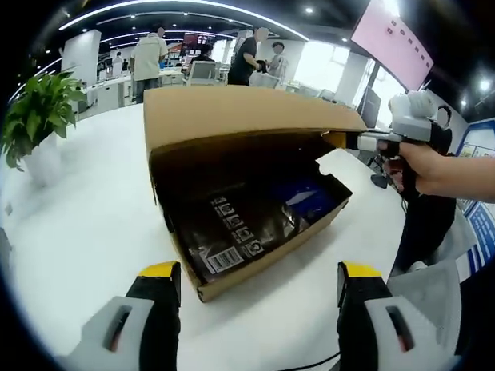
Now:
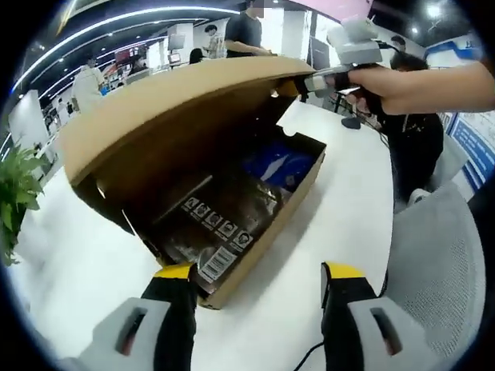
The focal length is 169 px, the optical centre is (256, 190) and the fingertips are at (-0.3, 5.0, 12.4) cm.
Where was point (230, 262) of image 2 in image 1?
[236, 263]
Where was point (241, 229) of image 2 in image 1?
[255, 239]
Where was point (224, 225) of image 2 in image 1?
[242, 230]
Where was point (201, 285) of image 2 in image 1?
[202, 272]
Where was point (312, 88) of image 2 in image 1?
[362, 147]
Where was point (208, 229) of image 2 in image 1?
[226, 227]
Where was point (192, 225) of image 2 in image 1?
[213, 218]
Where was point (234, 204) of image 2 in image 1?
[260, 215]
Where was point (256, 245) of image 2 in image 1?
[265, 257]
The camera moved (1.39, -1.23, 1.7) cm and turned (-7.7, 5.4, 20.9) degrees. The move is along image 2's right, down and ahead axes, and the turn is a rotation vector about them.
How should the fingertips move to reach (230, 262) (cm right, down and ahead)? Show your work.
Same point in image 1: (236, 263)
Lens distortion: small
Corrected for the turn = (236, 263) rotated by (7.7, -5.4, -20.9) degrees = (244, 243)
Shift in y = 243 - 262 = -19 px
Pixels from centre = 243 - 190 = 53 px
Depth = (focal length * move down - pixels from centre * move ahead) / shift = (169 * (-1.23) - 53 * 1.7) / (-19) = (-207.87 - 90.1) / (-19) = -297.97 / (-19) = 15.7 cm
Right of the camera: about -2.6 cm
Down from the camera: about 7.2 cm
Offset = (right, down, depth) - fingertips = (-2.6, 7.2, 15.7) - (-0.3, 5.0, 12.4) = (-2.3, 2.2, 3.3) cm
Between the fingers? no
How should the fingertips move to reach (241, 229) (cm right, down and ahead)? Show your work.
Same point in image 1: (255, 239)
Lens distortion: small
Corrected for the turn = (255, 239) rotated by (7.7, -5.4, -20.9) degrees = (253, 216)
Shift in y = 216 - 229 = -13 px
Pixels from centre = 216 - 190 = 26 px
Depth = (focal length * move down - pixels from centre * move ahead) / shift = (169 * (-1.23) - 26 * 1.7) / (-13) = (-207.87 - 44.2) / (-13) = -252.07 / (-13) = 19.4 cm
Right of the camera = (x - centre x) * depth / focal length = (241 - 256) * 19.4 / 169 = -1.7 cm
Down from the camera = (y - centre y) * depth / focal length = (229 - 190) * 19.4 / 169 = 4.5 cm
Offset = (right, down, depth) - fingertips = (-1.7, 4.5, 19.4) - (-0.3, 5.0, 12.4) = (-1.4, -0.5, 7.0) cm
Between the fingers? no
